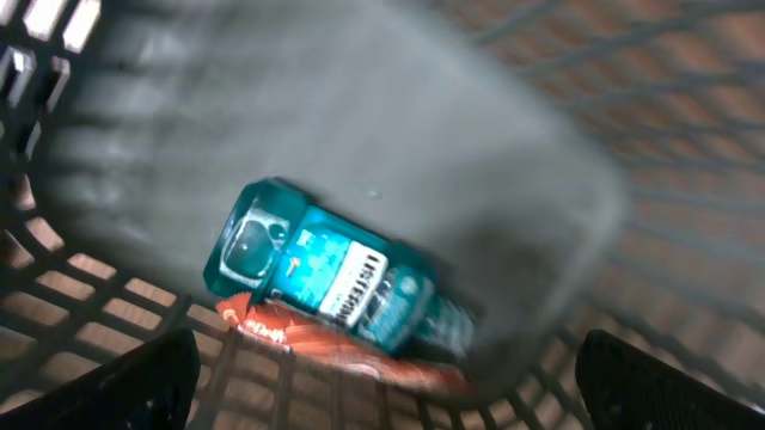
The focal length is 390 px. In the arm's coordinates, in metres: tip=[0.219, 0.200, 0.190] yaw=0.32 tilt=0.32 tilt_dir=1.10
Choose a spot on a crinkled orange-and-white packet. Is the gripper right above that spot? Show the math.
Crinkled orange-and-white packet: pixel (267, 321)
Going straight down, the gripper lands at: (324, 212)
Error right in the image ≈ -0.037 m
Error up in the image ≈ -0.056 m
Image right, in the arm's axes = (cos(yaw), sin(yaw)) = (cos(0.32), sin(0.32)) = (0.949, 0.315)
Image up, in the arm's axes = (-sin(yaw), cos(yaw)) = (-0.315, 0.949)
Move = error right × image right + error up × image up = -0.037 × (0.949, 0.315) + (-0.056) × (-0.315, 0.949) = (-0.017, -0.065) m
New position = tip + move = (0.219, 0.200) + (-0.017, -0.065) = (0.202, 0.135) m
Length of the move = √((-0.017)² + (-0.065)²) = 0.067 m
Lined up (within 0.02 m)? 0.067 ≥ 0.02, so no
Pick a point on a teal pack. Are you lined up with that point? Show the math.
Teal pack: pixel (295, 256)
Going straight down, the gripper lands at: (324, 212)
Error right in the image ≈ -0.019 m
Error up in the image ≈ -0.022 m
Image right, in the arm's axes = (cos(yaw), sin(yaw)) = (cos(0.32), sin(0.32)) = (0.949, 0.315)
Image up, in the arm's axes = (-sin(yaw), cos(yaw)) = (-0.315, 0.949)
Move = error right × image right + error up × image up = -0.019 × (0.949, 0.315) + (-0.022) × (-0.315, 0.949) = (-0.011, -0.027) m
New position = tip + move = (0.219, 0.200) + (-0.011, -0.027) = (0.208, 0.173) m
Length of the move = √((-0.011)² + (-0.027)²) = 0.029 m
Lined up (within 0.02 m)? 0.029 ≥ 0.02, so no
